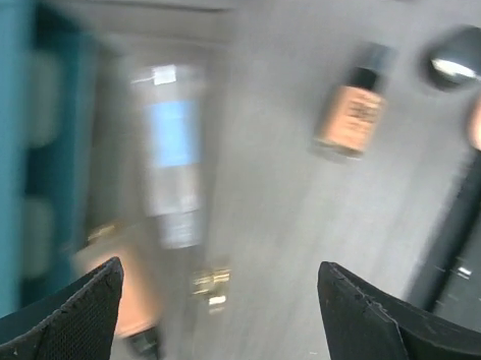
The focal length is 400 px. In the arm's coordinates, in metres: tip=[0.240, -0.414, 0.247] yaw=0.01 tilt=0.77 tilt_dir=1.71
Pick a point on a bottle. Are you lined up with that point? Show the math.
Bottle: pixel (346, 133)
Spot straight below the gripper: (254, 206)
Offset right in the image ~ 0.076 m
Offset up in the image ~ 0.064 m
Image right, in the arm's axes = (cos(yaw), sin(yaw)) = (cos(0.01), sin(0.01)) = (1.000, 0.010)
Image up, in the arm's axes = (-sin(yaw), cos(yaw)) = (-0.010, 1.000)
Move = offset right * image right + offset up * image up = 0.076 * (1.000, 0.010) + 0.064 * (-0.010, 1.000) = (0.075, 0.065) m
Target = tip + move = (0.240, -0.414) + (0.075, 0.065) = (0.315, -0.349) m
Distance to move = sqrt(0.075**2 + 0.065**2) = 0.099 m
Lined up (within 0.02 m)? 0.099 >= 0.02, so no
